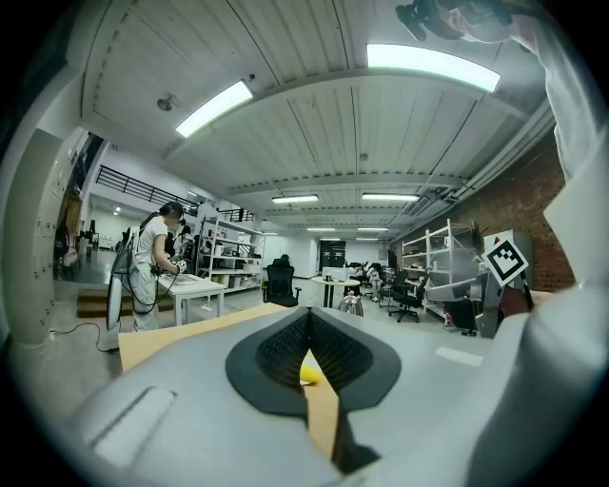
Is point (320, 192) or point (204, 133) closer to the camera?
point (204, 133)

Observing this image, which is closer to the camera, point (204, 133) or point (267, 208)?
point (204, 133)

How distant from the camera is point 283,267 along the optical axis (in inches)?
100.52

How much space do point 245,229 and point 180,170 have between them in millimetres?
2157

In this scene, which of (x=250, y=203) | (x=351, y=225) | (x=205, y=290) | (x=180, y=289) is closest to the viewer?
(x=180, y=289)

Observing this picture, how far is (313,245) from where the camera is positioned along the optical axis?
532.5 centimetres

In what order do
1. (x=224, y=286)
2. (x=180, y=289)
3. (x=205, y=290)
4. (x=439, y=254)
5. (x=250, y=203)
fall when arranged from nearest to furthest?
1. (x=180, y=289)
2. (x=205, y=290)
3. (x=224, y=286)
4. (x=439, y=254)
5. (x=250, y=203)

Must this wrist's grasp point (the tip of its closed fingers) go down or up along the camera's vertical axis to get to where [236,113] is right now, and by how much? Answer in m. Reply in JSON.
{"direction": "up", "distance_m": 1.462}

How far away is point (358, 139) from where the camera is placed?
173.8cm

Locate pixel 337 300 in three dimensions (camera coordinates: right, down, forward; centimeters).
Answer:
(85.5, 171.0, 369.9)

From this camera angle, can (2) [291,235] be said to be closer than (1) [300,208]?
No

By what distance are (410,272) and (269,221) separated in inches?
208.71

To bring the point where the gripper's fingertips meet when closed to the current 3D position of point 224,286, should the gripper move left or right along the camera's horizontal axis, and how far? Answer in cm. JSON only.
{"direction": "left", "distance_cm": 88.6}

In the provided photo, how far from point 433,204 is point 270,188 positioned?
398.6 centimetres

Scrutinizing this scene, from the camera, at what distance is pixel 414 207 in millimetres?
3180

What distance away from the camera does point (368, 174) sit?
2503mm

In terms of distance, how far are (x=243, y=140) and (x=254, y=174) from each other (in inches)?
38.99

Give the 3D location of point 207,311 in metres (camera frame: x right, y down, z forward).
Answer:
(-1.728, 1.296, 2.064)

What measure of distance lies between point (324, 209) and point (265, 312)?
4.02m

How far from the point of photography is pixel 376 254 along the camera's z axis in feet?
16.10

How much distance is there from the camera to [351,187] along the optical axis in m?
3.07

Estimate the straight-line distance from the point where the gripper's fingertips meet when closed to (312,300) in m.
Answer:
3.90

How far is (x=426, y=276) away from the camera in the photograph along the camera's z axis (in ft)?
7.55

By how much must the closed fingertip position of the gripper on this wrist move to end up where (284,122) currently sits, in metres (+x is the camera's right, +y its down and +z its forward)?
(-0.297, -1.567, 1.445)

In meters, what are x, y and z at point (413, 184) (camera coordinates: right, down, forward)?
(2.043, -1.031, 2.259)

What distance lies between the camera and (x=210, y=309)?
2.16m

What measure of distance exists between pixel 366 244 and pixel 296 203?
2937mm
